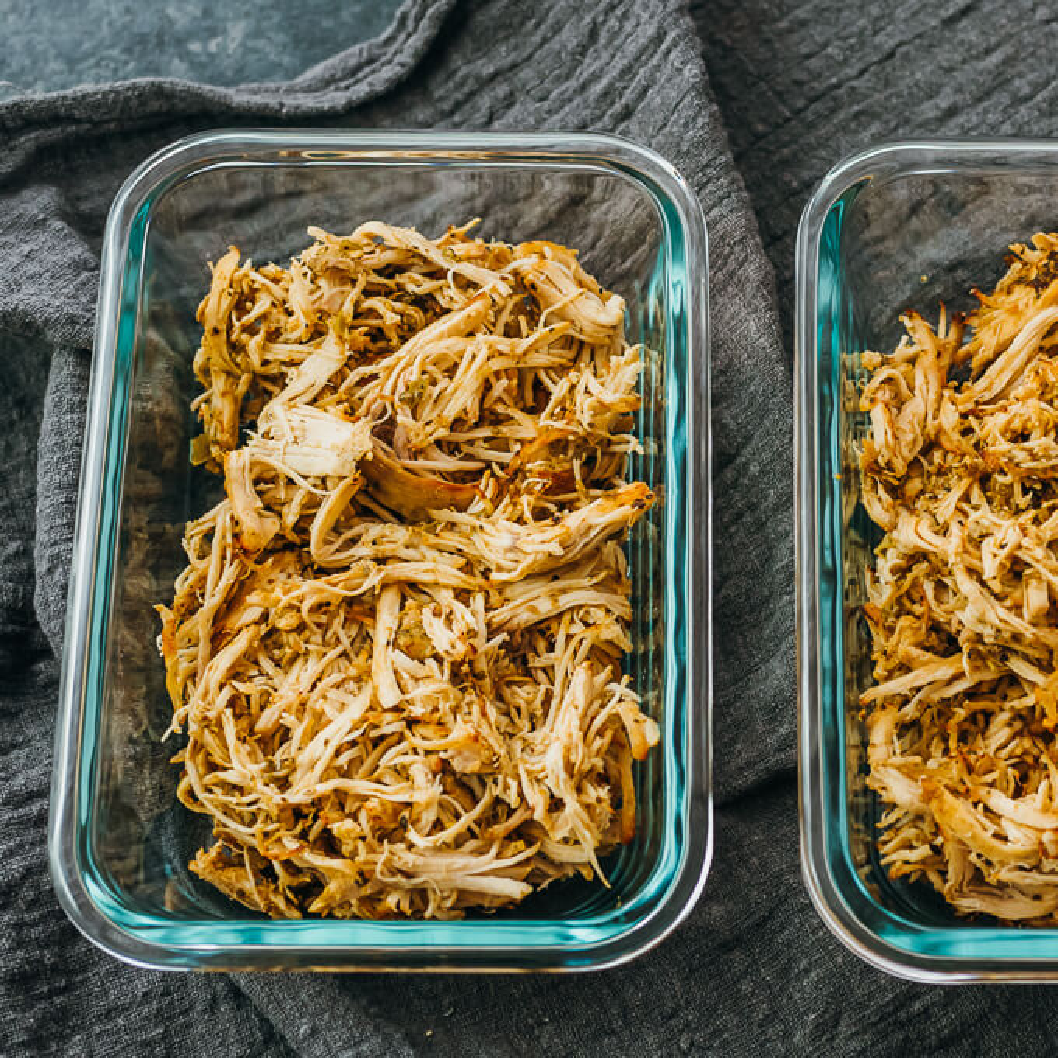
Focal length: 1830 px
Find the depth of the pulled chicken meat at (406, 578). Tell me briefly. 17.0 inches, roughly.
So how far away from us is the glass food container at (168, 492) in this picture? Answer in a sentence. The depth is 18.2 inches.
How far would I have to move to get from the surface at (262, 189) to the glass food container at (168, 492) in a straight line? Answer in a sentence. It's about 3.2 inches.
